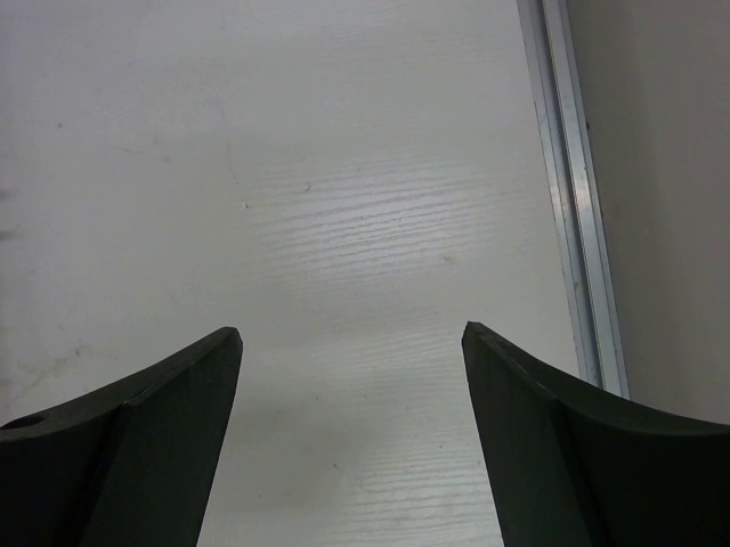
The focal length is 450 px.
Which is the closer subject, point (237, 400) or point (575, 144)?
point (237, 400)

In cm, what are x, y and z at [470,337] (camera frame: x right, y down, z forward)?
(3.2, 1.9, 14.2)

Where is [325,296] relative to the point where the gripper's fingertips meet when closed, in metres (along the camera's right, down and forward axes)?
(-0.019, -0.008, 0.109)

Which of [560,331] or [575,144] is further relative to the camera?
[575,144]

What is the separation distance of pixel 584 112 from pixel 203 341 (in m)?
0.286

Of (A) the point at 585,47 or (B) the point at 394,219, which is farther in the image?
(A) the point at 585,47

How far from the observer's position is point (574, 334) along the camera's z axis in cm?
25.9

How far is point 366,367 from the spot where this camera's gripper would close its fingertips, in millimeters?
111

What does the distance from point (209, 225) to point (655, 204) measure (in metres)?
0.261

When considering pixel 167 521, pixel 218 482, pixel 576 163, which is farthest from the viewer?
pixel 576 163

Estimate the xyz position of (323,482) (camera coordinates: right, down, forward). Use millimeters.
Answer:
(-25, 115, 251)

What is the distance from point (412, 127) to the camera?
10.42 inches

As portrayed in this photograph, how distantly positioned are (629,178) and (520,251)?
0.089 meters

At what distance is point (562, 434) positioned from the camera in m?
0.075

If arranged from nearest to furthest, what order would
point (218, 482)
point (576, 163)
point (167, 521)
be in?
point (167, 521)
point (218, 482)
point (576, 163)

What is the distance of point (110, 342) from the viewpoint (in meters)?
0.258

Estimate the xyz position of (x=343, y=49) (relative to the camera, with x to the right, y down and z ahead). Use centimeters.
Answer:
(-1.4, -13.6, 26.8)

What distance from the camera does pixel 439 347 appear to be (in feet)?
0.840

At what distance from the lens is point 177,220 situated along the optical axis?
0.861 feet

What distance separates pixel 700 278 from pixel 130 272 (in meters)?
0.318

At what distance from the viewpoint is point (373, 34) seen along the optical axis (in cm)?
26.9

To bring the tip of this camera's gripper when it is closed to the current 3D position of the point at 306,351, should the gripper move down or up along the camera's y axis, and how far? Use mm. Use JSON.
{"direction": "down", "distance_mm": 23}

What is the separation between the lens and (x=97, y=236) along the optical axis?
0.262m

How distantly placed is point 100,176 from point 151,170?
30 millimetres

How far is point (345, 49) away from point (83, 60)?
0.158 meters

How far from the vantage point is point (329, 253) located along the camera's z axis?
0.260 metres

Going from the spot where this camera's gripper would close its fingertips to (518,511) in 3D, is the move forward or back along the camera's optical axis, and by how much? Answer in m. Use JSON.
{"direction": "back", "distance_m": 0.052}
